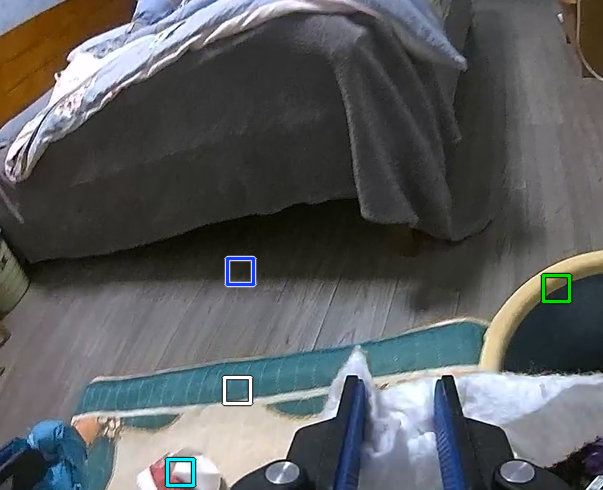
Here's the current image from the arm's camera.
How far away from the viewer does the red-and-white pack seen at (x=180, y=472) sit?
About 33.2cm.
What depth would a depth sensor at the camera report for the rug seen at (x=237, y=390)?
The rug seen at (x=237, y=390) sits about 41.0cm away.
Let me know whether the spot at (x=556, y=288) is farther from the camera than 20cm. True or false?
true
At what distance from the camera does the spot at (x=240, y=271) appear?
That's 98.6cm.
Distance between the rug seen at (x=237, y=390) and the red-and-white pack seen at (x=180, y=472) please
Around 10.4cm.
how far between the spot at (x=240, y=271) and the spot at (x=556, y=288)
Approximately 74.9cm.
